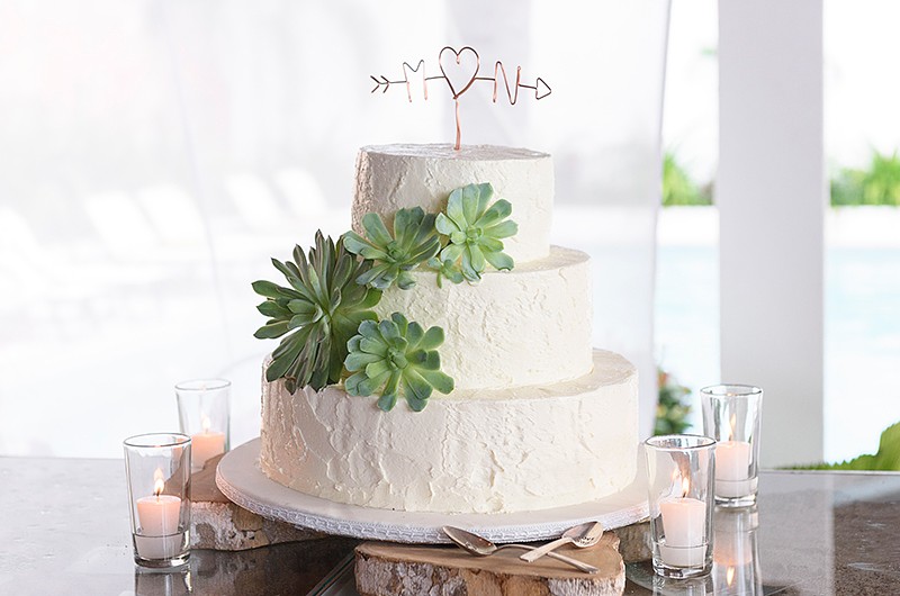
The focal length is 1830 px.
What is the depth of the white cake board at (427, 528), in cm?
129.7
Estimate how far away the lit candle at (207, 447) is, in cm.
153.6
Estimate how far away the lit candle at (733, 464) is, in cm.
145.7
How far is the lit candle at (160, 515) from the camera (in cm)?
131.2
